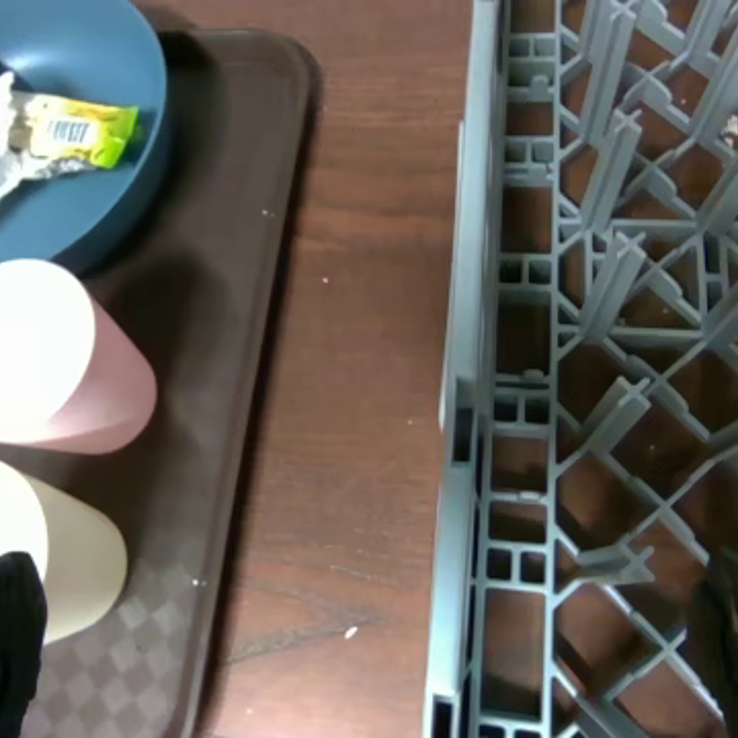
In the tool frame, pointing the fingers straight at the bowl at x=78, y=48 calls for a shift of 16.7 cm left and 8.0 cm up.
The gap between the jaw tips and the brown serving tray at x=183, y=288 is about 28.7 cm.
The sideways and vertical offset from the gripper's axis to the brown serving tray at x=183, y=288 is 9.4 cm left and 3.9 cm down.
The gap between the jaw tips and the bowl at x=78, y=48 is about 40.7 cm.
